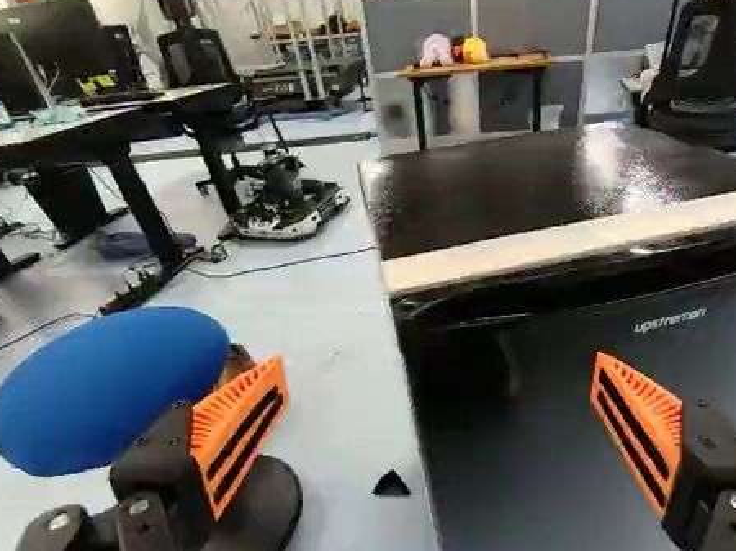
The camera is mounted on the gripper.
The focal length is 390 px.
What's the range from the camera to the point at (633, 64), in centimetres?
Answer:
255.0 cm from the camera.
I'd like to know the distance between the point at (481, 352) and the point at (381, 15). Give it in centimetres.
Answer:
Estimated: 296.6 cm.
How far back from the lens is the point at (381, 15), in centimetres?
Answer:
Looks like 264.7 cm.
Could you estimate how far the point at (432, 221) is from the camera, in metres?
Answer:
0.388 m or so.
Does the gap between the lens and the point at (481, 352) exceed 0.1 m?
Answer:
yes
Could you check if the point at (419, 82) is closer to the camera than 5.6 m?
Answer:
yes
